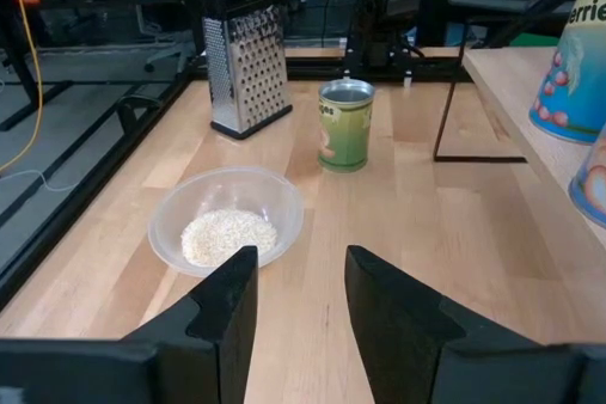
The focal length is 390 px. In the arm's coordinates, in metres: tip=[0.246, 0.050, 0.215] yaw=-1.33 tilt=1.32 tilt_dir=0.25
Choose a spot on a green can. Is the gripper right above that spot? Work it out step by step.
Green can: pixel (347, 95)
Going straight down, the gripper lands: below the picture
Gap right in the picture ≈ 0.087 m
Gap up in the picture ≈ 0.385 m
Picture right, in the arm's axes = (cos(yaw), sin(yaw)) = (cos(-1.33), sin(-1.33)) = (0.238, -0.971)
Picture up, in the arm's axes = (-sin(yaw), cos(yaw)) = (0.971, 0.238)
Move = gap right × picture right + gap up × picture up = 0.087 × (0.238, -0.971) + 0.385 × (0.971, 0.238) = (0.395, 0.007) m
Goal = tip + move = (0.246, 0.050) + (0.395, 0.007) = (0.641, 0.057) m
Distance to move = √(0.395² + 0.007²) = 0.395 m
Lined up (within 0.02 m)? 0.395 ≥ 0.02, so no
